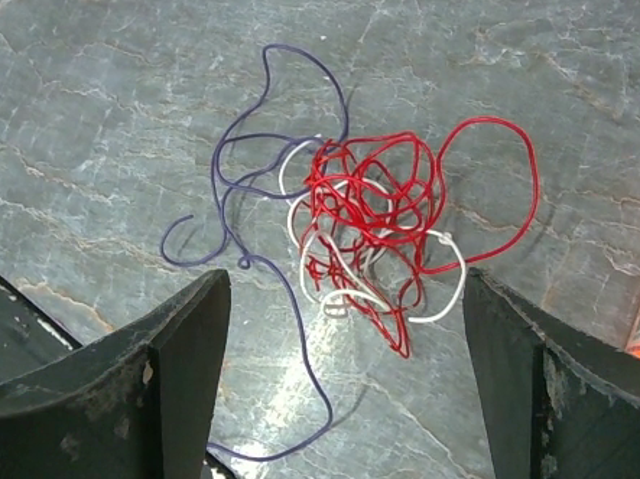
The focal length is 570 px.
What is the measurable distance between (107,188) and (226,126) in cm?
8.3

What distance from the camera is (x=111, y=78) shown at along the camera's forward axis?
0.36 metres

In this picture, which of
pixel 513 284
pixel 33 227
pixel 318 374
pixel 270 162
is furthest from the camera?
pixel 33 227

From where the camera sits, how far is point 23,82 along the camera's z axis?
38.5 centimetres

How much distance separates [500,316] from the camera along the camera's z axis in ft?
0.37

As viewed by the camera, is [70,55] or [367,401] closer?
[367,401]

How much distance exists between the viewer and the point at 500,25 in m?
0.28

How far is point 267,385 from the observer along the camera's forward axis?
0.28 meters

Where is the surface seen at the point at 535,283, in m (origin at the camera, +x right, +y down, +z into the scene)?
(0.097, 0.020, 0.249)

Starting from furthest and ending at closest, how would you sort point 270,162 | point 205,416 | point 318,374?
point 270,162, point 318,374, point 205,416

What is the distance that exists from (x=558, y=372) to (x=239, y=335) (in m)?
0.23

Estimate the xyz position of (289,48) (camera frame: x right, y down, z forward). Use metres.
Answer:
(-0.017, -0.109, 0.319)

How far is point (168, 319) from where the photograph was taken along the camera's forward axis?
11.2 centimetres

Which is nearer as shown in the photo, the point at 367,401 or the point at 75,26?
the point at 367,401

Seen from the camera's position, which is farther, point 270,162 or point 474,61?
point 270,162

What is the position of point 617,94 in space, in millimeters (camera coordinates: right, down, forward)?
(140, -68, 253)

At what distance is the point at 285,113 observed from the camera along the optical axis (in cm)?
31.2

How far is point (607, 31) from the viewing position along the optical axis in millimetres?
261

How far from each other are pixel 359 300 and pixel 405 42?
5.48 inches

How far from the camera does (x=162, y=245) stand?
30.6 cm

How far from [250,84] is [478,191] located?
0.475 feet

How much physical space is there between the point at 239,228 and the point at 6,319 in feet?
0.51

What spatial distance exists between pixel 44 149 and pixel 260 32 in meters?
0.16
